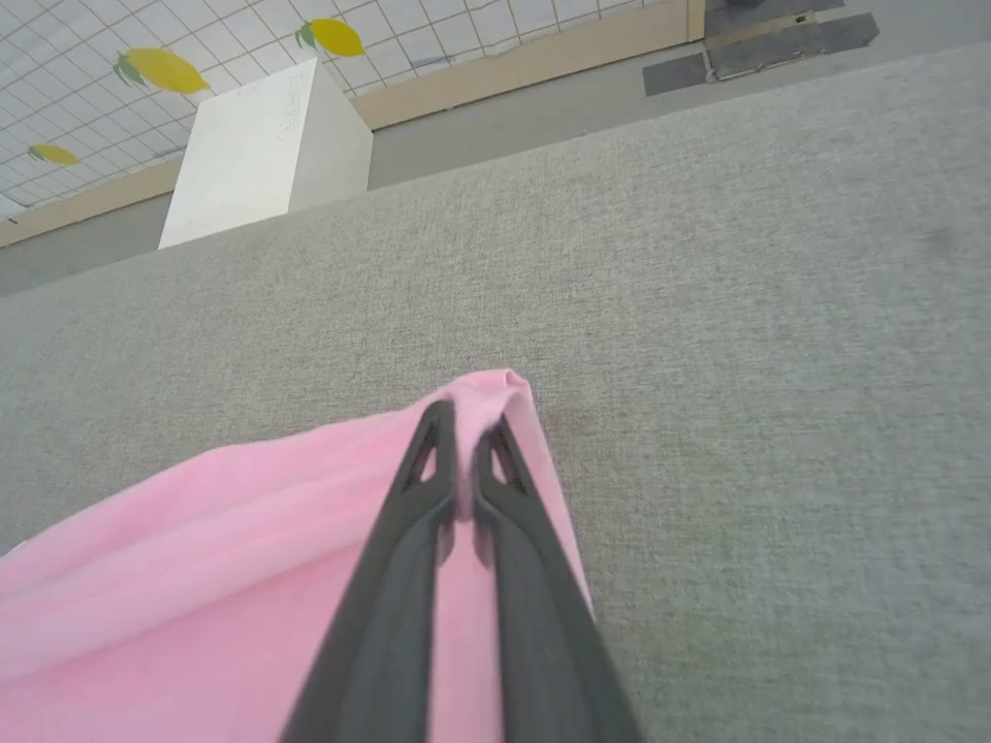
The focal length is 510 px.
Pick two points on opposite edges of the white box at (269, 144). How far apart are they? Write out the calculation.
Real size: about 26.5 cm
Endpoints: (180, 169), (362, 119)
Size in the image = sqrt((362 - 180)^2 + (169 - 119)^2) = 189 px
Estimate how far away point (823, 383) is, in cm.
13.9
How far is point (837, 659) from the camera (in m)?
0.117
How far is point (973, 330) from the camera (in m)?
0.130
